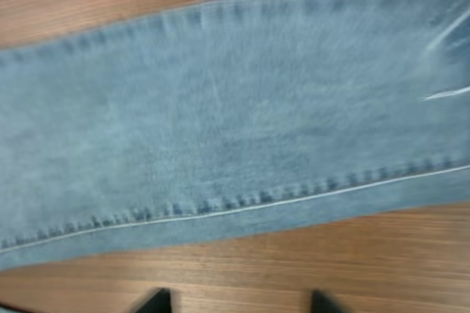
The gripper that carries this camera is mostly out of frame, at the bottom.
End effector frame, image vertical: up or down toward the jeans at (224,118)?
up

